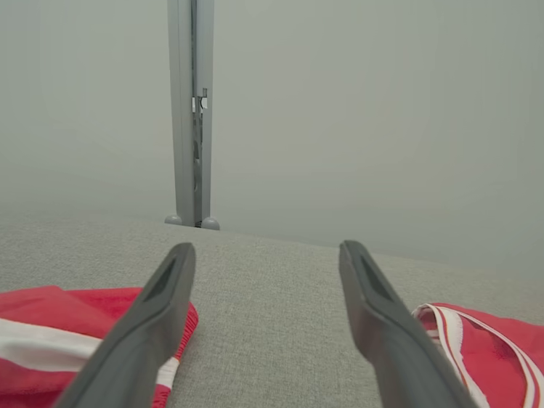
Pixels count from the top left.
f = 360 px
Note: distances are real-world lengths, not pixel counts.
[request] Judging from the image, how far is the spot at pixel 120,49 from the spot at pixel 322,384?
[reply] Roughly 625mm.
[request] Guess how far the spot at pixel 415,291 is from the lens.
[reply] Roughly 357mm.
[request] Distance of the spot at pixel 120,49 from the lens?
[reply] Roughly 625mm.
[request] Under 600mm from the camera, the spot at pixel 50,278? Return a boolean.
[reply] True
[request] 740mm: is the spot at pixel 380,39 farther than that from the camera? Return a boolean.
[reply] False
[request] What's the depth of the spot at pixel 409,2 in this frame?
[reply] Roughly 551mm.
